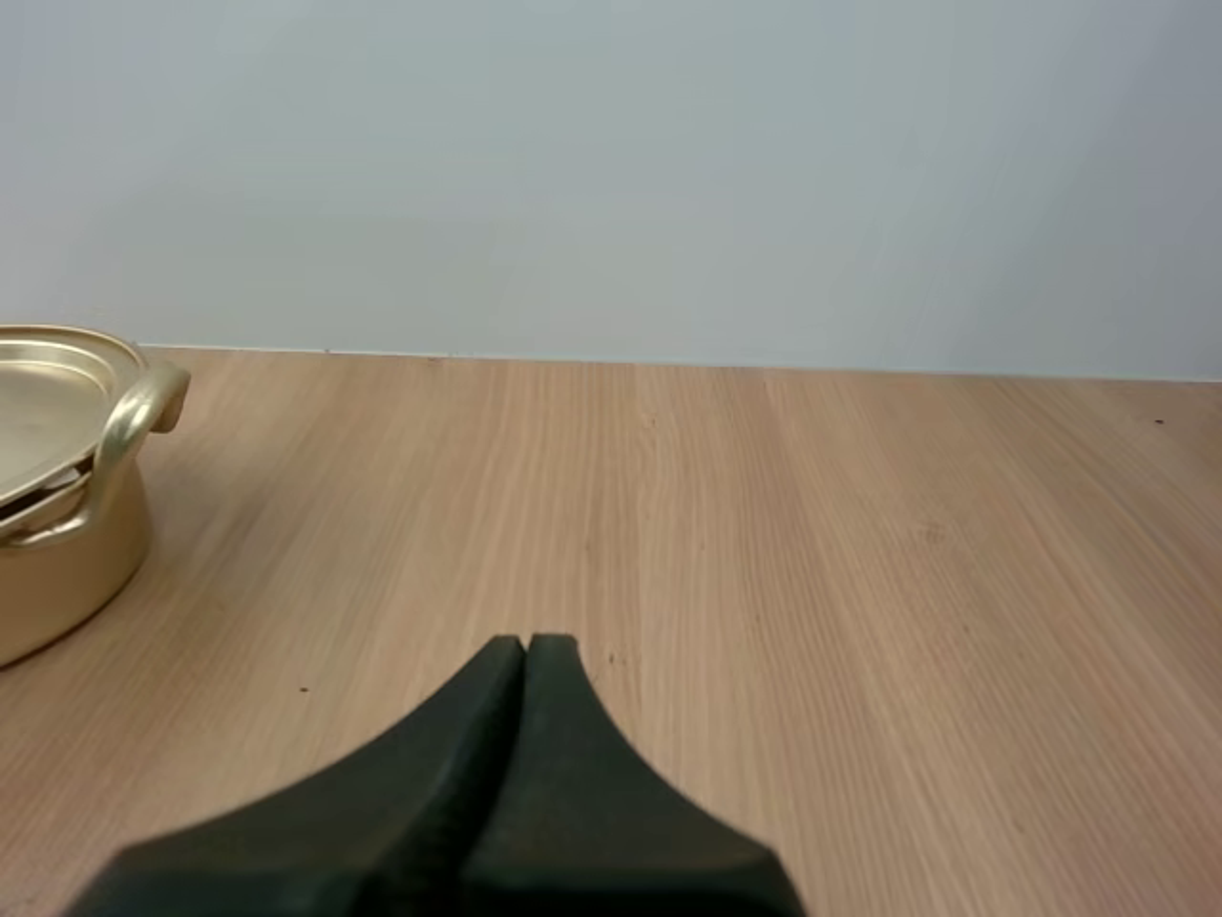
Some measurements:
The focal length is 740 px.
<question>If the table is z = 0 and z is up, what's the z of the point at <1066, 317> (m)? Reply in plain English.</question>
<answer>It's 0.042m up.</answer>
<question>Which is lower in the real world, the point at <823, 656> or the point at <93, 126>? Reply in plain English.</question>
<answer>The point at <823, 656> is lower.</answer>
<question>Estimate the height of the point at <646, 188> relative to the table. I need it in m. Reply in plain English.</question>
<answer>Its height is 0.111m.</answer>
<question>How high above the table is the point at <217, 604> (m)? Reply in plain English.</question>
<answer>It's 0.000m up.</answer>
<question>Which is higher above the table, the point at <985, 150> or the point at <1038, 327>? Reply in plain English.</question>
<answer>The point at <985, 150> is higher.</answer>
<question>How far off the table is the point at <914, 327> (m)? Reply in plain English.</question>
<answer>It's 0.032m up.</answer>
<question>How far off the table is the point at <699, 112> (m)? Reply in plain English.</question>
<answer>Its height is 0.153m.</answer>
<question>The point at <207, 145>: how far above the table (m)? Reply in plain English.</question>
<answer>Its height is 0.127m.</answer>
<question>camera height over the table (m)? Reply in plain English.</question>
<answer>The camera is at 0.220m.</answer>
